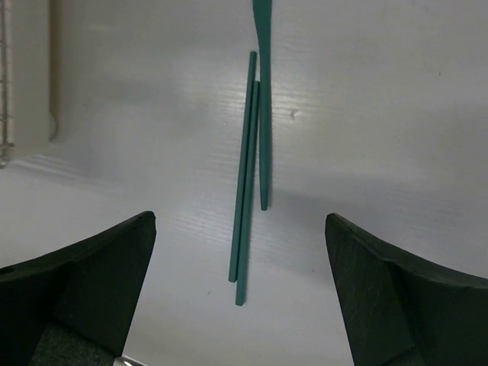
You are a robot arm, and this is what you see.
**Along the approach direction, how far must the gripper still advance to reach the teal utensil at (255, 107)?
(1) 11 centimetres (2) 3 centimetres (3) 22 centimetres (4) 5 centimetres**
1

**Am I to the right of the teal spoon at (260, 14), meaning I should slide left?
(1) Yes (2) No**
2

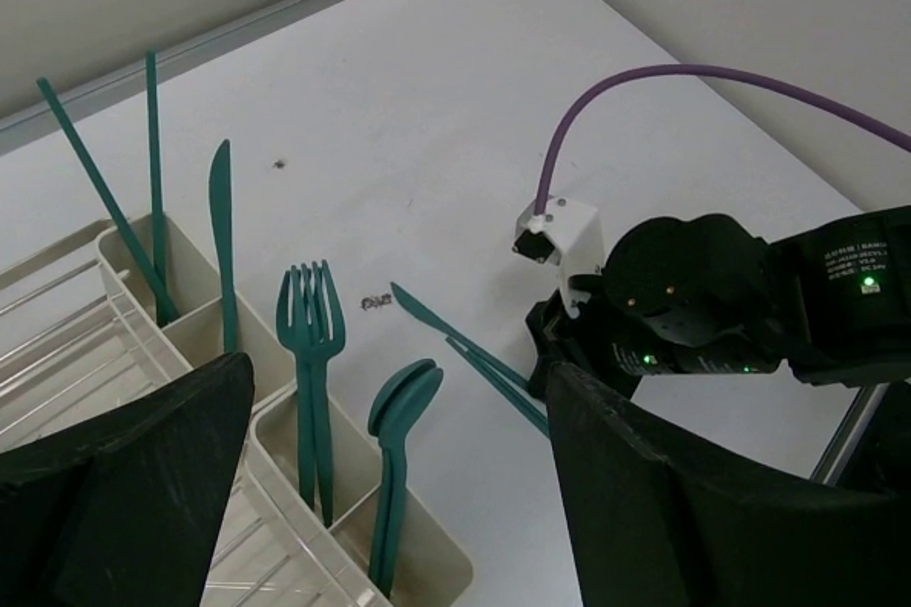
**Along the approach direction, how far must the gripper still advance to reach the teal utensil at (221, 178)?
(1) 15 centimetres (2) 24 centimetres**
1

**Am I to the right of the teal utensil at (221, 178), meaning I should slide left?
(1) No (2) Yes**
2

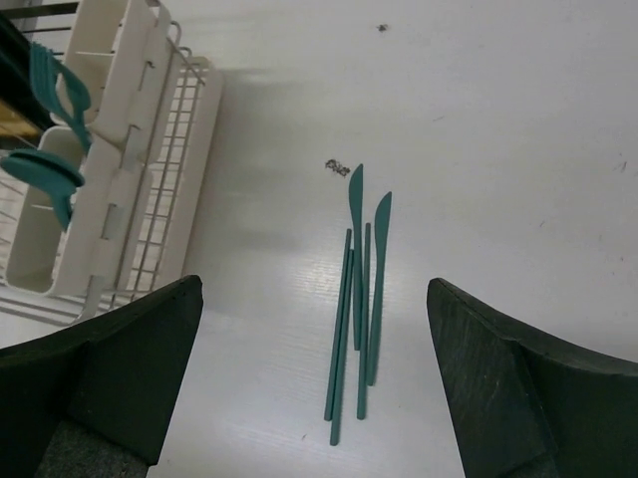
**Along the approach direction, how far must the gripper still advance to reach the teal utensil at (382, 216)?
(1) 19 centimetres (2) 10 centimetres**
1

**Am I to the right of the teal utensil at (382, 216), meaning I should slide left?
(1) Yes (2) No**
2

